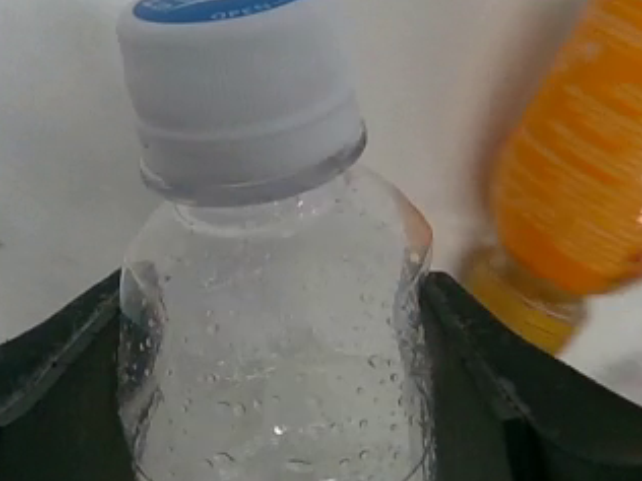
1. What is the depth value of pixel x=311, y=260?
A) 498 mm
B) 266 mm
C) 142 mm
C) 142 mm
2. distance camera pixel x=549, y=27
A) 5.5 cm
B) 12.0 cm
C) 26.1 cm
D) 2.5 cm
C) 26.1 cm
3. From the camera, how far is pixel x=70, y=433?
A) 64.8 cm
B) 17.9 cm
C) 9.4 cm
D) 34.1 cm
C) 9.4 cm
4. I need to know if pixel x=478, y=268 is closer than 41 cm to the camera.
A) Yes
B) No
A) Yes
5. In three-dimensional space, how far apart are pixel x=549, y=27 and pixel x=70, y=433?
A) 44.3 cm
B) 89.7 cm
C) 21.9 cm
C) 21.9 cm
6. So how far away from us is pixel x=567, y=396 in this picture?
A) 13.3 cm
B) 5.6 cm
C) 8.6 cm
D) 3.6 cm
C) 8.6 cm
